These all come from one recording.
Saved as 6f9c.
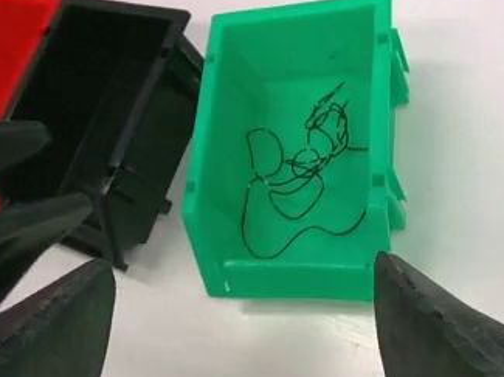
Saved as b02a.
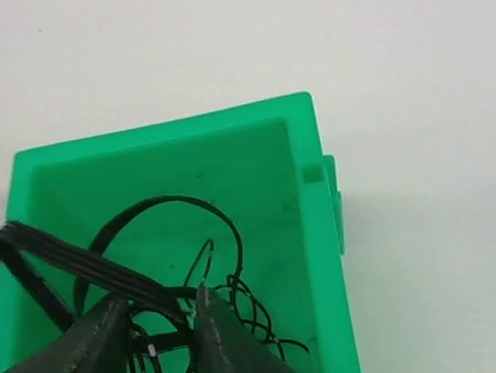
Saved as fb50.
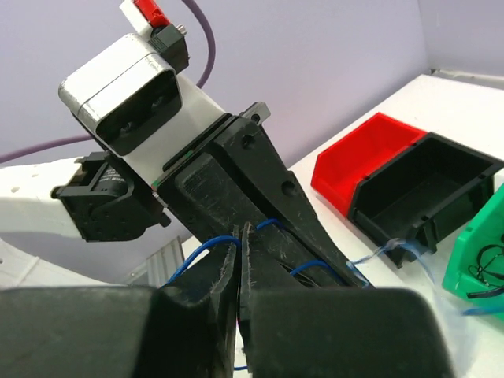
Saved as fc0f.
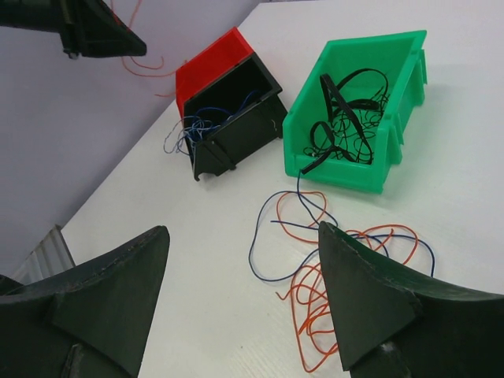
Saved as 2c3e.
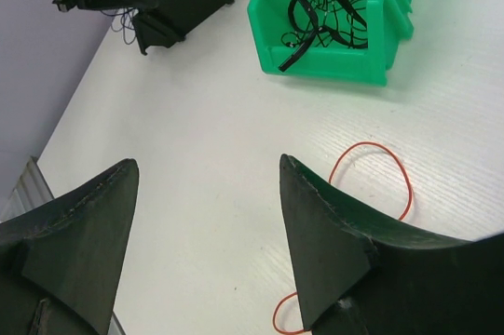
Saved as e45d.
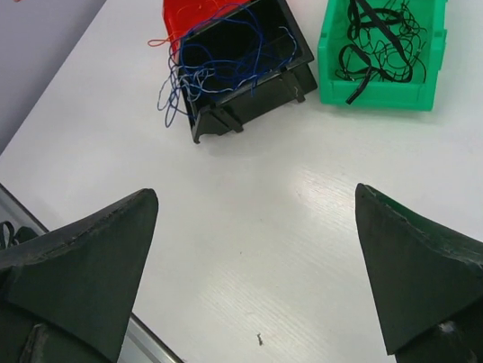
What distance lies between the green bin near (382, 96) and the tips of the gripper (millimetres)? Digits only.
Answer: 276
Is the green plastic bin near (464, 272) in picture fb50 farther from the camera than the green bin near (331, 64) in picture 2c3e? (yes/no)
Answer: Yes.
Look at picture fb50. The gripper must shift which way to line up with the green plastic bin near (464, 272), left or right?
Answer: right
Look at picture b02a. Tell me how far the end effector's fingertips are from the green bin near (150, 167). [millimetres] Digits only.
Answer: 80
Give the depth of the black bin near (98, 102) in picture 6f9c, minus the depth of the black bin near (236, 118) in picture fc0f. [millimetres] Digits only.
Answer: 96
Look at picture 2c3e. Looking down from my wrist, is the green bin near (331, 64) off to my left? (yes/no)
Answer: No.
